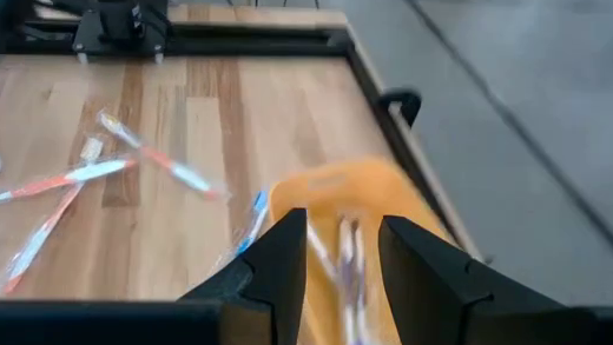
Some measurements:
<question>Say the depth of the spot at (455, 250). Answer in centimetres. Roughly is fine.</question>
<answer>about 8 centimetres</answer>
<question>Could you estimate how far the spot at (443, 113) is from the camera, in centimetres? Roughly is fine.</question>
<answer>about 209 centimetres</answer>
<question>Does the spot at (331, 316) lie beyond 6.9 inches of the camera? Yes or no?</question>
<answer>yes</answer>
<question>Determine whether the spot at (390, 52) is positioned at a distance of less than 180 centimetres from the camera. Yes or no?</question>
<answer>no</answer>
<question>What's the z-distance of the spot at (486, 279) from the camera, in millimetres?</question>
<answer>about 67 millimetres</answer>
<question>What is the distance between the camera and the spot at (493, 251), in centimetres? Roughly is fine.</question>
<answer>about 153 centimetres</answer>
